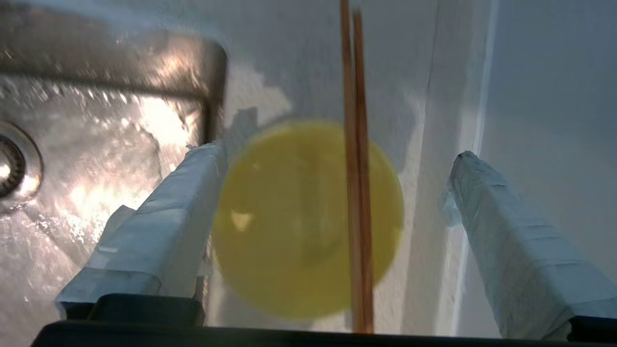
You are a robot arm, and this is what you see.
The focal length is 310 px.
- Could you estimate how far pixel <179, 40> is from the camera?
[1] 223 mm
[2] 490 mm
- 1
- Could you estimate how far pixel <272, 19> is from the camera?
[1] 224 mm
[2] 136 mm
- 1
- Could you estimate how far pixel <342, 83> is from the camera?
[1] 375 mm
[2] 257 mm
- 2
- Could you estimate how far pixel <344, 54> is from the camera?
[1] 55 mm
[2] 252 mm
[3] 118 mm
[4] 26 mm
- 2
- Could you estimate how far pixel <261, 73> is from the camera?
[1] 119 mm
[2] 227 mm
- 2
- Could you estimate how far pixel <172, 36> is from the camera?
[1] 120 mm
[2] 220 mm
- 2
